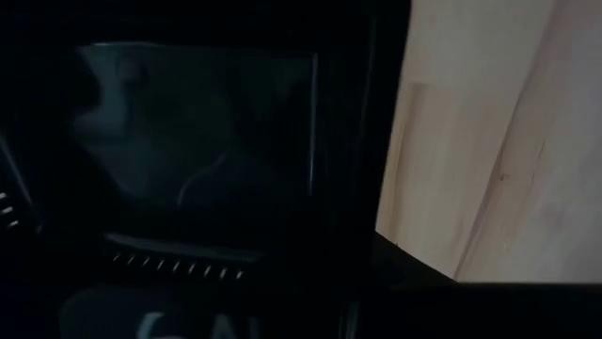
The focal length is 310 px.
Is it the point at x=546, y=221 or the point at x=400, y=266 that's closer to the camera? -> The point at x=400, y=266
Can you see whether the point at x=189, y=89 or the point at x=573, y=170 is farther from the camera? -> The point at x=573, y=170
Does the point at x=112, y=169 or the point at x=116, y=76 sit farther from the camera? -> The point at x=112, y=169
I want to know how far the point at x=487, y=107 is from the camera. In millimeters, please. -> 211 mm
